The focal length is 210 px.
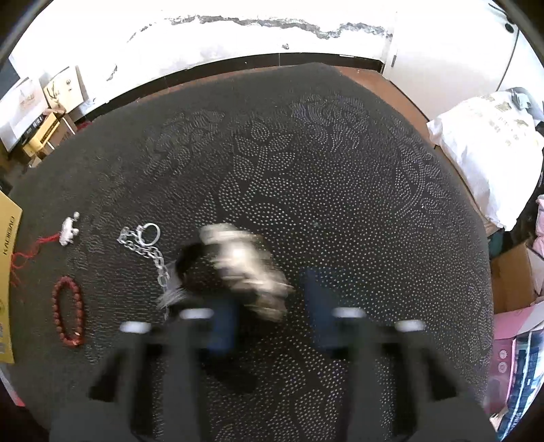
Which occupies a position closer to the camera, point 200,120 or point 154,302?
point 154,302

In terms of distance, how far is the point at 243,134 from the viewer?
181mm

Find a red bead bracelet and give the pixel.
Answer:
[67,316]

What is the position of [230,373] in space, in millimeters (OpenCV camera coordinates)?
(-25, 90, 99)

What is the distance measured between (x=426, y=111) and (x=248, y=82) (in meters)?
1.28

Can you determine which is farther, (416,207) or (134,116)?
(134,116)

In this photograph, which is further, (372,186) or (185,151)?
(185,151)

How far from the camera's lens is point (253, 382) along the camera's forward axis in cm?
9.6

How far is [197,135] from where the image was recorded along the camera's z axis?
0.18 m

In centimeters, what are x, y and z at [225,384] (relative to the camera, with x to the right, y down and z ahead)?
(-2.8, 9.8, 9.6)

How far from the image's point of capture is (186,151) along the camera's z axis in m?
0.18

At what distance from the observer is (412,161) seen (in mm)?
164

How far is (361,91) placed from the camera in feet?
0.72

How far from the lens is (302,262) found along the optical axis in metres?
0.13

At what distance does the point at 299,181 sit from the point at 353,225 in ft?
0.17

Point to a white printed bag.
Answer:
(486, 150)

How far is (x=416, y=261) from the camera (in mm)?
123

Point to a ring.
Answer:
[146,243]

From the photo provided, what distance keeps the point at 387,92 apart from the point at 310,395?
1492mm

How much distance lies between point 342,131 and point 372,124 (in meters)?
0.04
